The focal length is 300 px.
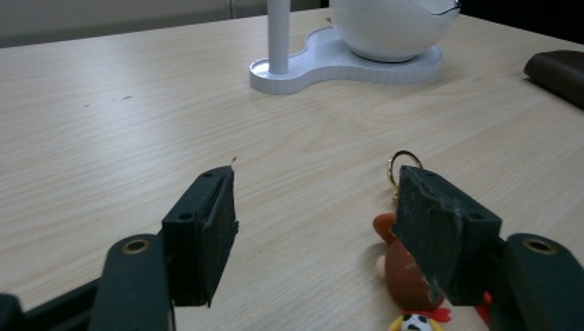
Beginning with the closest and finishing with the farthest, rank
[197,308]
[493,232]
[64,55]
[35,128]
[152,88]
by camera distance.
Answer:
[493,232]
[197,308]
[35,128]
[152,88]
[64,55]

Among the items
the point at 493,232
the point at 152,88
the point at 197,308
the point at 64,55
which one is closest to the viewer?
the point at 493,232

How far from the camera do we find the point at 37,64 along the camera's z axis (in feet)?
1.06

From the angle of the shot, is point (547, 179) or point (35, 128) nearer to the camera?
point (547, 179)

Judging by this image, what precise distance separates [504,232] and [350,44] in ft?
0.76

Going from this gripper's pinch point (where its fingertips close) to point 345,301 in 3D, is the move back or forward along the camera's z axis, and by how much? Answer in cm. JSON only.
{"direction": "forward", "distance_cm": 2.5}

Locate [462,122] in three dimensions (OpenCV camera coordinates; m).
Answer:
(0.151, -0.039, 0.264)

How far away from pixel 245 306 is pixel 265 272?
1.9cm

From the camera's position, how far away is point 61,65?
0.32 metres

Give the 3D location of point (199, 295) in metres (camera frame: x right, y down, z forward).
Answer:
(-0.022, 0.031, 0.072)

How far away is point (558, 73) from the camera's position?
0.30 meters

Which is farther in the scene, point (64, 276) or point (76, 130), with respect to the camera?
point (76, 130)

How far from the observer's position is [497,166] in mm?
220

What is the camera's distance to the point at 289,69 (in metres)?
0.30

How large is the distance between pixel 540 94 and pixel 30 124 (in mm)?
477

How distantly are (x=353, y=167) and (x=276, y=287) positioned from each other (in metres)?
0.10

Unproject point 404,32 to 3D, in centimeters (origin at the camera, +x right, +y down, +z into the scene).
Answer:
(10.6, -12.6, 28.2)

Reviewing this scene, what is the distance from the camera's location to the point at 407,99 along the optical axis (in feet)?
0.96

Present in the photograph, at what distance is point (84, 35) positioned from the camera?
126.0cm

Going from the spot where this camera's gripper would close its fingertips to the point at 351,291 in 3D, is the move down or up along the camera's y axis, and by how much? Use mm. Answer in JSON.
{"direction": "down", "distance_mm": 52}

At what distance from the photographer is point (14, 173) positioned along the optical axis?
0.19 metres

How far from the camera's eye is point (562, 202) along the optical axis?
194mm

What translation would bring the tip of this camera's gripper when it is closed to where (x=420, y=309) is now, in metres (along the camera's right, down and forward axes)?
(0.042, 0.050, 0.005)

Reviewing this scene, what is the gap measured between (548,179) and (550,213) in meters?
0.04

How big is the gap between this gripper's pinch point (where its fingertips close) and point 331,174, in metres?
0.09

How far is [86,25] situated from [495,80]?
4.951 ft

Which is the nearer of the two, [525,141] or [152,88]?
[525,141]
